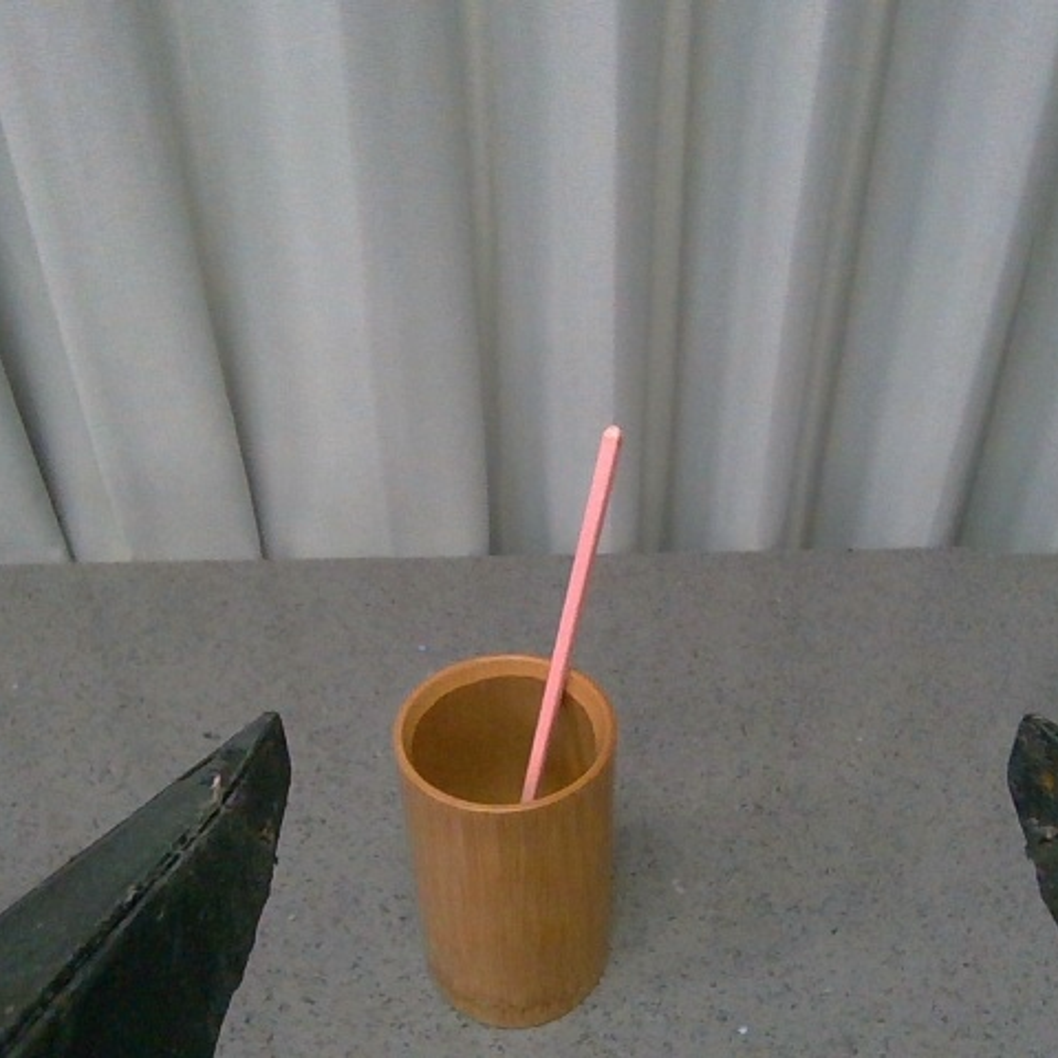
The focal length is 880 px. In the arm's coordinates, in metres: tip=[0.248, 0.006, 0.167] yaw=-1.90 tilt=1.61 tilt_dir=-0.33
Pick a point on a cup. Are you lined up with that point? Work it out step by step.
Cup: pixel (512, 876)
Where the gripper would land if lowered vertically: below the image
Error right in the image ≈ -0.031 m
Error up in the image ≈ 0.133 m
Image right, in the arm's axes = (cos(yaw), sin(yaw)) = (cos(-1.90), sin(-1.90)) = (-0.323, -0.946)
Image up, in the arm's axes = (-sin(yaw), cos(yaw)) = (0.946, -0.323)
Move = error right · image right + error up · image up = -0.031 · (-0.323, -0.946) + 0.133 · (0.946, -0.323) = (0.136, -0.014) m
New position = tip + move = (0.248, 0.006) + (0.136, -0.014) = (0.384, -0.008) m
Distance to move = √(0.136² + (-0.014)²) = 0.137 m
Lined up (within 0.02 m)? 0.137 ≥ 0.02, so no
